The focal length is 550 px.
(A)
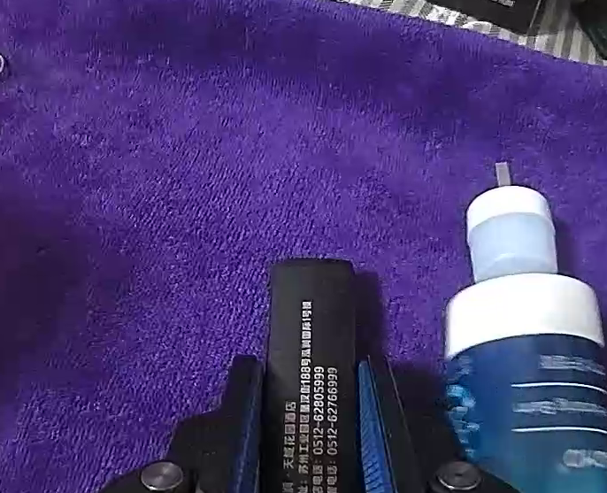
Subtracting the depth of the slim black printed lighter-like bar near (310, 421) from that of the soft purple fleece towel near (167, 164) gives 5 centimeters.
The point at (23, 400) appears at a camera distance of 13 centimeters.
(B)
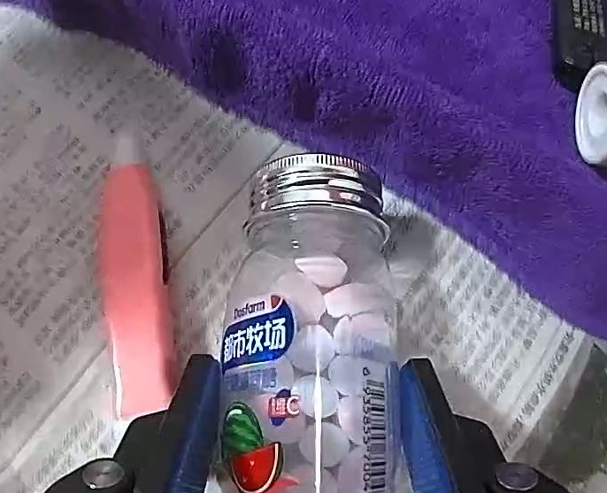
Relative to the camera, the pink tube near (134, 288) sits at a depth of 12 centimeters.
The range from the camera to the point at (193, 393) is 10 centimeters.
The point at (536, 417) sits 12 centimeters from the camera.
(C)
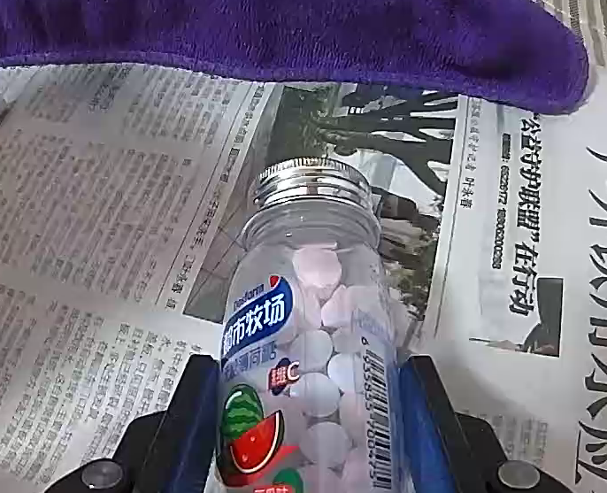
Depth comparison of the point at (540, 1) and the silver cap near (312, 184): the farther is the point at (540, 1).
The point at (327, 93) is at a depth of 17 centimeters.
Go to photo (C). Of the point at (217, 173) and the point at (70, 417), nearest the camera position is the point at (70, 417).
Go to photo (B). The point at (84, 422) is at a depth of 12 centimeters.
